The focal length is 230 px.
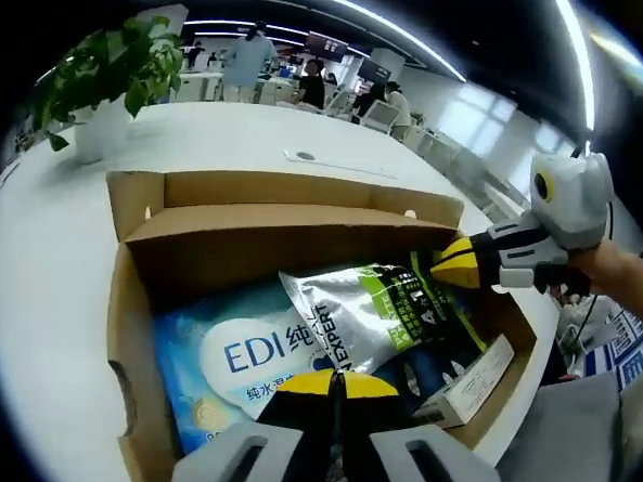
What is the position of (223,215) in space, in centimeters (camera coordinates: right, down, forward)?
(-7.9, -2.2, 17.2)

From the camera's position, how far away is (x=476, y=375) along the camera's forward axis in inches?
4.52

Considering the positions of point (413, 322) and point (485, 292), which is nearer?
point (413, 322)

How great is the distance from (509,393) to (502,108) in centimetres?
524.5

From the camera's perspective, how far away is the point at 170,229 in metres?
0.110

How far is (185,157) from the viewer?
0.336m

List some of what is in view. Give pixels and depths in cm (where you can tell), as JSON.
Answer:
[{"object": "open cardboard shoe box", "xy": [132, 308]}, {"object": "small white carton", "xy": [470, 378], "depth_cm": 11.2}, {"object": "dark blue pack", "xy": [426, 361], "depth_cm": 13.6}, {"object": "blue wipes pack", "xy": [242, 357], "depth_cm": 11.8}, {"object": "potted plant", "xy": [102, 81]}]

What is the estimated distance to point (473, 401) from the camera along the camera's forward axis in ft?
0.320

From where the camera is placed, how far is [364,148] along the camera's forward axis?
0.682m

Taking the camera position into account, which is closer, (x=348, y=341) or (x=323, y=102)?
(x=348, y=341)

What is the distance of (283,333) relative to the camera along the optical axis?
136 mm

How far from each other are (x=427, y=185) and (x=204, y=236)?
66.6 centimetres

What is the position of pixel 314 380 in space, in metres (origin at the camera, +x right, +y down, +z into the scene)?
(-0.004, 0.059, 0.084)

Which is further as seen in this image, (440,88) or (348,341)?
(440,88)

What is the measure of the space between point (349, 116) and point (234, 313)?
10.405 ft

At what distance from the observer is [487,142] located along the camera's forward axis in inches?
130.80

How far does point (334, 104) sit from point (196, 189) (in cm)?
248.7

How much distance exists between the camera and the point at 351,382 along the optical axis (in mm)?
81
